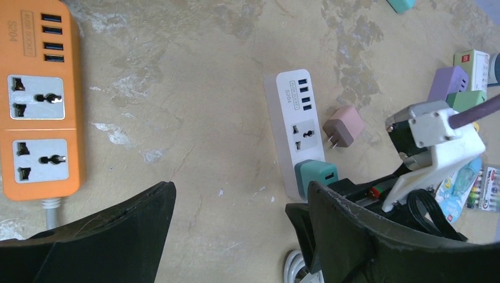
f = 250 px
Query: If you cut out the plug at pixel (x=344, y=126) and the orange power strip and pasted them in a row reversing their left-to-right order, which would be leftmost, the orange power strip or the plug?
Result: The plug
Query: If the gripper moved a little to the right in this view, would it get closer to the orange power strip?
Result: No
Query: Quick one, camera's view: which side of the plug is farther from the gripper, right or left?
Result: Right
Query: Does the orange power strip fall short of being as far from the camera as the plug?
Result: Yes
